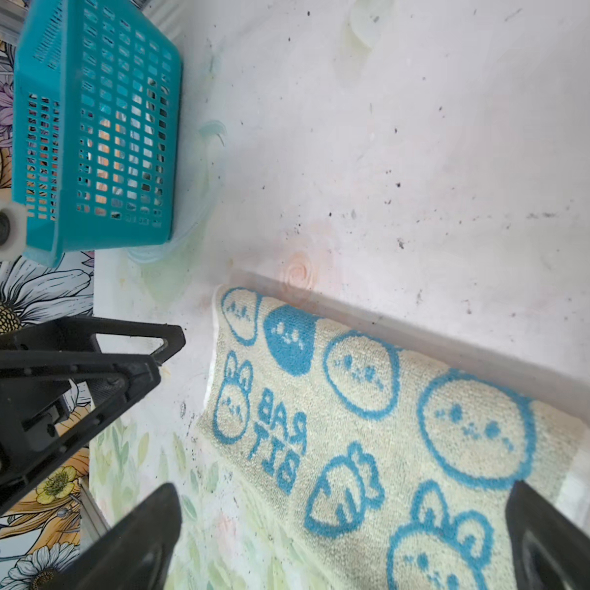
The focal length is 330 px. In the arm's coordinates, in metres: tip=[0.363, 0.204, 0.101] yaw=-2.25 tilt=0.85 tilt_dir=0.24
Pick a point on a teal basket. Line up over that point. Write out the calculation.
Teal basket: at (100, 127)
Where the gripper would land: (445, 434)
Gap right in the picture ≈ -0.287 m
Gap up in the picture ≈ 0.204 m
Picture right, in the arm's axes = (cos(yaw), sin(yaw)) = (cos(-2.25), sin(-2.25)) = (-0.628, -0.778)
Picture up, in the arm's axes = (-sin(yaw), cos(yaw)) = (0.778, -0.628)
Move = gap right × picture right + gap up × picture up = -0.287 × (-0.628, -0.778) + 0.204 × (0.778, -0.628) = (0.339, 0.095) m
Target = tip + move = (0.363, 0.204) + (0.339, 0.095) = (0.702, 0.299) m
Length of the move = √(0.339² + 0.095²) = 0.352 m
Lined up already (within 0.02 m)? 0.352 ≥ 0.02, so no
